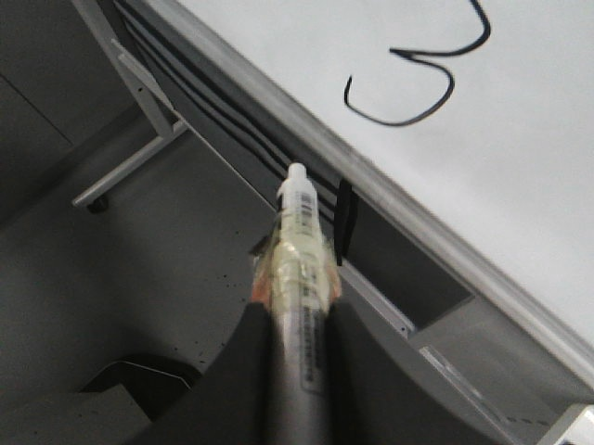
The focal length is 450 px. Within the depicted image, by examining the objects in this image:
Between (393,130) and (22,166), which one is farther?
(22,166)

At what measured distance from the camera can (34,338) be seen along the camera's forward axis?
43.12 inches

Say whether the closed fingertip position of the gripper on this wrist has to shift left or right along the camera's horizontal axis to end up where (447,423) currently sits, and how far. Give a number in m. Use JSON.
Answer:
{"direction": "right", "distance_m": 0.020}

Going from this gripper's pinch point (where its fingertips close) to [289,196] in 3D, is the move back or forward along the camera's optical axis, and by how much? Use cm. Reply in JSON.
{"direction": "forward", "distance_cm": 3.2}

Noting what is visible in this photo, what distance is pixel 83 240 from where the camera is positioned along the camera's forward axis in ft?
3.906

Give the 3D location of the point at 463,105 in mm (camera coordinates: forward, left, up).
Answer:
(222, -79, 52)

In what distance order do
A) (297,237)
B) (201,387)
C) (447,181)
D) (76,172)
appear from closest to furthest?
(201,387)
(297,237)
(447,181)
(76,172)

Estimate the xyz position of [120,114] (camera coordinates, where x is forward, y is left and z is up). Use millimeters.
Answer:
(1175, 464, 253)

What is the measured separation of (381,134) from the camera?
0.260m

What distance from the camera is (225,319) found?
1.091m

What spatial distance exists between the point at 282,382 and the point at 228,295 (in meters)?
1.049

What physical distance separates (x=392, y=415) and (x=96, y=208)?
127.7 centimetres

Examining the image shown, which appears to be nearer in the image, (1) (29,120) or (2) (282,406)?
(2) (282,406)

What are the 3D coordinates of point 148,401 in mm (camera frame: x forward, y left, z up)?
(901, 300, -372)

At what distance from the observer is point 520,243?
23.0 centimetres

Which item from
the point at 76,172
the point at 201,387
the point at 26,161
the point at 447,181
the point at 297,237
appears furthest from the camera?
the point at 76,172

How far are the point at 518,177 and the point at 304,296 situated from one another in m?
0.153

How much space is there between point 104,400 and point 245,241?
0.484 meters

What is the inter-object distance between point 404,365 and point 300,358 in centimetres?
101.6

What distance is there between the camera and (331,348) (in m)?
0.097

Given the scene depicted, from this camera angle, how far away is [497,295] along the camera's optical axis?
24.6 cm

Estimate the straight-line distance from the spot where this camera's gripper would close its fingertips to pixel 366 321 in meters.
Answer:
0.995

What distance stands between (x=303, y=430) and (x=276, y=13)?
0.251 metres

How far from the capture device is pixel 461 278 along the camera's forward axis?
0.258 metres

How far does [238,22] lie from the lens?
11.77 inches

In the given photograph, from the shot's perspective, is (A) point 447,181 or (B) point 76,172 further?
(B) point 76,172

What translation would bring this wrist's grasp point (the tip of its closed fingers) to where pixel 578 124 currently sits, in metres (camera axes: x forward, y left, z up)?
(0.076, -0.116, 0.069)
